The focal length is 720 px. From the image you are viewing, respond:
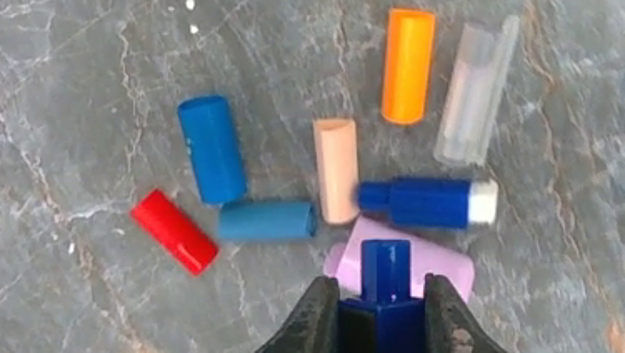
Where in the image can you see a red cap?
(175,232)

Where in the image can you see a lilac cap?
[417,265]

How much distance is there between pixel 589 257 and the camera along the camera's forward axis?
213mm

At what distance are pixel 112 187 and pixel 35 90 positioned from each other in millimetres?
39

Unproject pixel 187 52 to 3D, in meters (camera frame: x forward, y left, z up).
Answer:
(0.226, 0.037, 0.037)

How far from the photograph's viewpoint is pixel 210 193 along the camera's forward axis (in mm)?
226

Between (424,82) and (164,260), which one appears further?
(164,260)

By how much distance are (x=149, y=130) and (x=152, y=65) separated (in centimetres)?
2.2

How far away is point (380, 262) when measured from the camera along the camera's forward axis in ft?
0.432

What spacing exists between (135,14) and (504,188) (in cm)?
12.3

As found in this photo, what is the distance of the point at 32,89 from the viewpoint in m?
0.246

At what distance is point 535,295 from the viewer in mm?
222

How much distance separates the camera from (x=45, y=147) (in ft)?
0.831

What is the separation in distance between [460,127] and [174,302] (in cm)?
12.5

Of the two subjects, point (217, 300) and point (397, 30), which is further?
point (217, 300)

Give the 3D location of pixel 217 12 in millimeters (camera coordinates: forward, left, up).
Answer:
(218, 27, 48)

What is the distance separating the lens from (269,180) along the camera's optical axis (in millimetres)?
234

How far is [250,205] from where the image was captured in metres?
0.233

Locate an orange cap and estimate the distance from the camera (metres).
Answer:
[409,65], 0.199 metres
